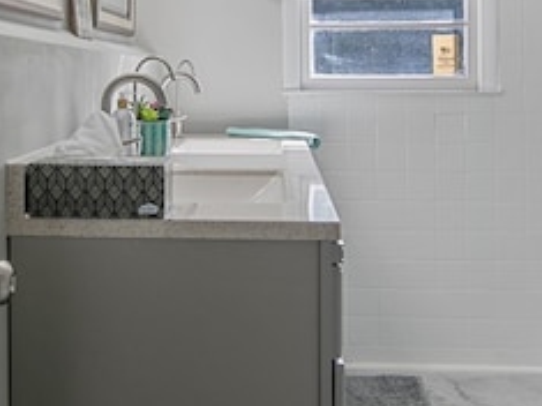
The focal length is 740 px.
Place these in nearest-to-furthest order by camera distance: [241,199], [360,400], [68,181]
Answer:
[68,181], [241,199], [360,400]

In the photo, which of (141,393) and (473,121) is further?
(473,121)

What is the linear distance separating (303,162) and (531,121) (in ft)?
4.15

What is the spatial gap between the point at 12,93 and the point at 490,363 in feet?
7.52

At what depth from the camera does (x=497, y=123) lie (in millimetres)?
2941

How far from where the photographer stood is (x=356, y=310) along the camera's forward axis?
9.92ft

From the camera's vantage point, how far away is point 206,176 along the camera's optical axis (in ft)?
6.65

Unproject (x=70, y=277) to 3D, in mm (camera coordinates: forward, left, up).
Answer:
(1377, 373, -135)

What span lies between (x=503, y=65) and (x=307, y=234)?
6.21 feet

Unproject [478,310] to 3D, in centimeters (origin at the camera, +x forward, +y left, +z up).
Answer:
(303, -81, -41)

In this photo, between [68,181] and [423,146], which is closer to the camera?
[68,181]

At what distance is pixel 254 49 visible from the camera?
295cm

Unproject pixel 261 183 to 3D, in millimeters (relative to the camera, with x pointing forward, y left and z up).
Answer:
(2014, 26, 59)

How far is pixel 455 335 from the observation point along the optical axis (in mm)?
3045

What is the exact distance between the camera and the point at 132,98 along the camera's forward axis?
8.15 feet

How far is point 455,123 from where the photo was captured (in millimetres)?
2942

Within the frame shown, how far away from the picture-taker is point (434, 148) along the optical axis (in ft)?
9.69

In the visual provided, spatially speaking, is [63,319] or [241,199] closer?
[63,319]

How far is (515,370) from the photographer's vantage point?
9.94ft

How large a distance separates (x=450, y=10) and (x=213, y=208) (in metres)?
1.62

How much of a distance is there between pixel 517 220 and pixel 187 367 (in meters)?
1.97

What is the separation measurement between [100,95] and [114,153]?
45cm

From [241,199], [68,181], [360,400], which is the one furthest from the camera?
[360,400]
